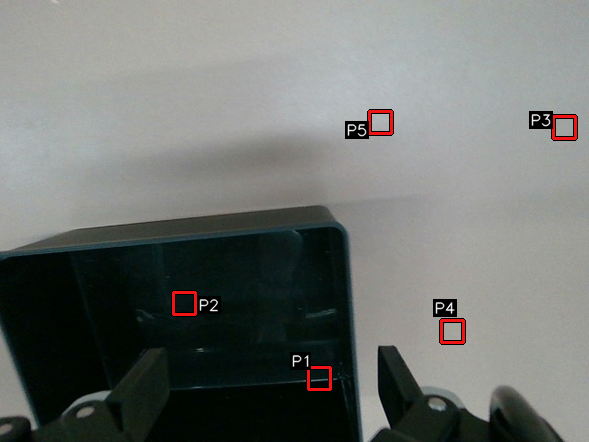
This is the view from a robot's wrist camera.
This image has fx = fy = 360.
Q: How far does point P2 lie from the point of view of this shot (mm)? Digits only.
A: 425
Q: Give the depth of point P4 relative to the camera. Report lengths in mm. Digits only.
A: 425
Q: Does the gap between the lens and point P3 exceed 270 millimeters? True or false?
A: True.
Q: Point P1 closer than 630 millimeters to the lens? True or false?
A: True.
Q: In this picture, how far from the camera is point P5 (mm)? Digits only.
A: 364
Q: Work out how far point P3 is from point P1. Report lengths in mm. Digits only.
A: 392
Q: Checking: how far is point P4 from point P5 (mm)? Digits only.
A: 262
